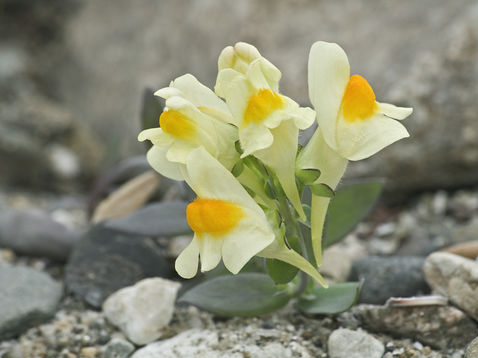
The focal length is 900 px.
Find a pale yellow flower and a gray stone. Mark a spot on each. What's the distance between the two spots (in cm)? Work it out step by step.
Pale yellow flower: at (342, 125), depth ≈ 11.7 cm
Gray stone: at (419, 323), depth ≈ 13.2 cm
Offset in the image plane ≈ 3.1 cm
Depth offset = 13.2 - 11.7 = 1.5 cm
Straight-line distance = sqrt(offset in the image plane^2 + depth offset^2) = sqrt(3.1^2 + 1.5^2) = 3.4 cm
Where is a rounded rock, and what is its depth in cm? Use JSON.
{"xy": [473, 289], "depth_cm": 13.3}
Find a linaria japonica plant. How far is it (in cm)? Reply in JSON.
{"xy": [268, 177], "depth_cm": 12.1}
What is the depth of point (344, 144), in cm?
11.6
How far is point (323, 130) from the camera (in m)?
0.116
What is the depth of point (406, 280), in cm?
14.4
